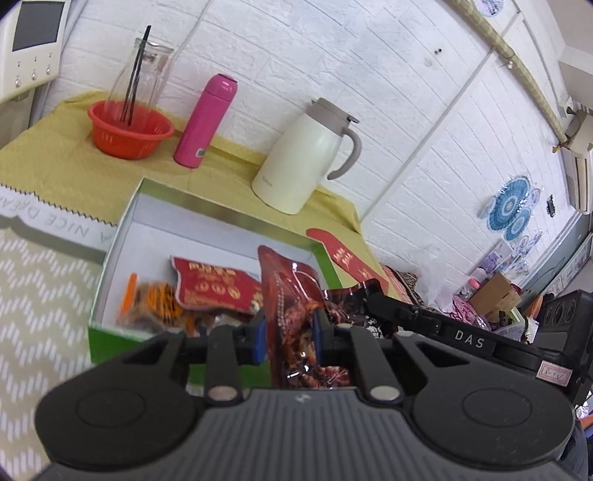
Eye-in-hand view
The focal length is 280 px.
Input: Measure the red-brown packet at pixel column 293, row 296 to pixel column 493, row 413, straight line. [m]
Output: 0.130 m
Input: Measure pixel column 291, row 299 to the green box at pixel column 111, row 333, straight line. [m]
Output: 0.125 m
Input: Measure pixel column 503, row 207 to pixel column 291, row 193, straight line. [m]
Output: 1.052 m
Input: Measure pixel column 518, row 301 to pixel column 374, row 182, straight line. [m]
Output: 1.343 m
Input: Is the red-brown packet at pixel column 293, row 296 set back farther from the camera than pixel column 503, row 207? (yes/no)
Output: no
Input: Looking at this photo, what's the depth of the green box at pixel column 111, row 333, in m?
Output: 0.144 m
